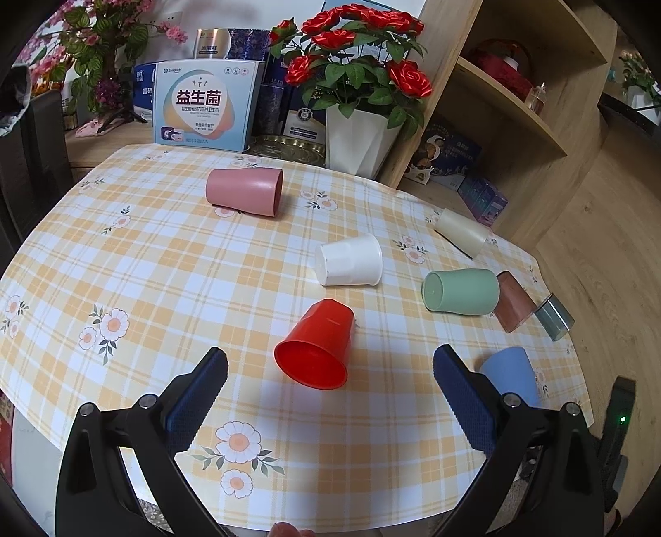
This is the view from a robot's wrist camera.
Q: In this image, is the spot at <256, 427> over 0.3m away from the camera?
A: no
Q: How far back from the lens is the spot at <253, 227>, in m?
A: 0.34
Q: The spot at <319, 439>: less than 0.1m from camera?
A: no
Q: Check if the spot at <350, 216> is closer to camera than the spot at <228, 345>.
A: no
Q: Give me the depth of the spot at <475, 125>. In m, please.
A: 0.67
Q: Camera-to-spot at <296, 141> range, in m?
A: 0.65
